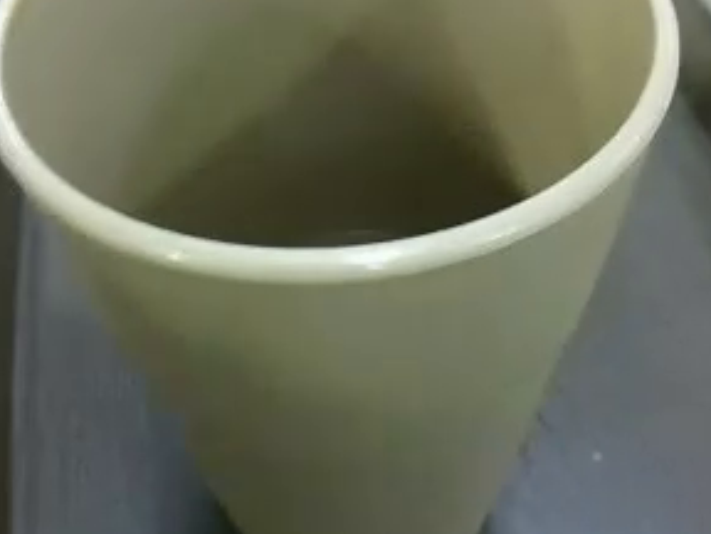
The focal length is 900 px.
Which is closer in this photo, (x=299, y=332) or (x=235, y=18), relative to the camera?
(x=299, y=332)

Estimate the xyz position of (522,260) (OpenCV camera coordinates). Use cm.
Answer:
(1.6, -0.1, 8.8)

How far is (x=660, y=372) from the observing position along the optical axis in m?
0.26

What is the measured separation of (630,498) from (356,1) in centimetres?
15.8

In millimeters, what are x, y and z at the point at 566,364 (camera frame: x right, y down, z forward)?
(62, 28, 258)

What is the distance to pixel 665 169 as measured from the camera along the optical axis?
0.31 meters

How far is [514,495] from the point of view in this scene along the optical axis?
0.23 metres

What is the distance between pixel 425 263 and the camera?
8.1 centimetres

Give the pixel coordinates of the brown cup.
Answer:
[341,196]

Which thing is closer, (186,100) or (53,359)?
(186,100)

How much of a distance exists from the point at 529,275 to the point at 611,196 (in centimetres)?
1.2

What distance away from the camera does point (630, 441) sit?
0.796 ft

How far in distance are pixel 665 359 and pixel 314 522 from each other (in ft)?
0.49

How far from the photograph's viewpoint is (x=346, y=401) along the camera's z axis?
0.11 m

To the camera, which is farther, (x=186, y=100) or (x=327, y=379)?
(x=186, y=100)

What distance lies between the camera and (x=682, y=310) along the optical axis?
27.0cm

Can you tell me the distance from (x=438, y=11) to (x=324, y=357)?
0.07m

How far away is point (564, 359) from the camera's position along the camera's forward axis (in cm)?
26.0
